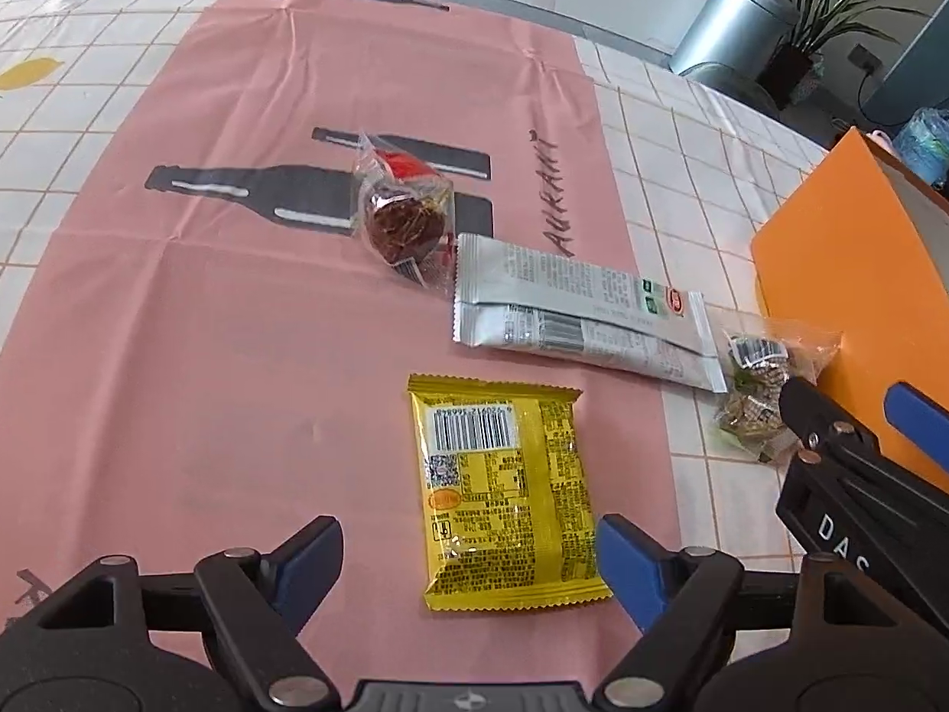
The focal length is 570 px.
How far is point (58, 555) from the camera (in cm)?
15.3
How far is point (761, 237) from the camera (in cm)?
34.0
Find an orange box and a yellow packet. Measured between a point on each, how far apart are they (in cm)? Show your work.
Orange box: pixel (868, 257), depth ≈ 24.2 cm
Yellow packet: pixel (502, 485), depth ≈ 20.1 cm
Difference across the image ≈ 22.5 cm
Depth difference = 24.2 - 20.1 = 4.1 cm
Total distance = √(difference across the image² + depth difference²) = √(22.5² + 4.1²) = 22.9 cm
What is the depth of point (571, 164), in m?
0.33
